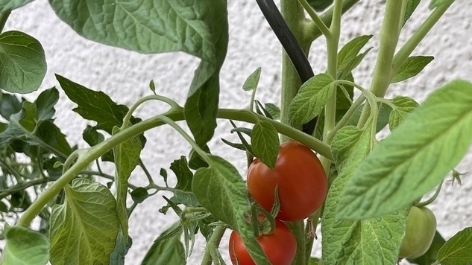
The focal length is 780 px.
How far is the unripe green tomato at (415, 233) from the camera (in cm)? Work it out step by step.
Endpoints: (423, 206), (410, 260)
True size: about 2.5 cm
Size in pixels = sqrt((423 - 410)^2 + (260 - 206)^2) = 56 px
Depth = focal length * true size / size in pixels = 780 * 2.5 / 56 = 34.8 cm
